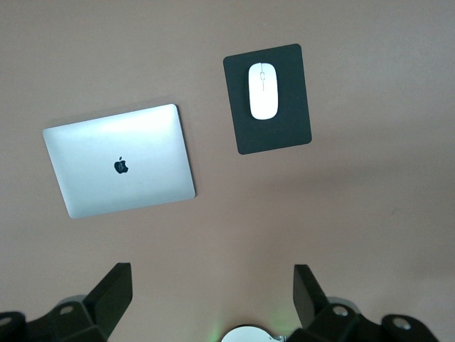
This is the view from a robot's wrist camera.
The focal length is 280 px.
Operator: Test: the laptop width greater than 300 mm? (yes/no)
Robot: No.
Operator: The mouse @ (263, 85) width?
Robot: 57 mm.
Operator: What's the depth to the laptop?
Robot: 618 mm.
Operator: who is bigger, the mouse @ (263, 85) or the laptop?
Robot: The laptop.
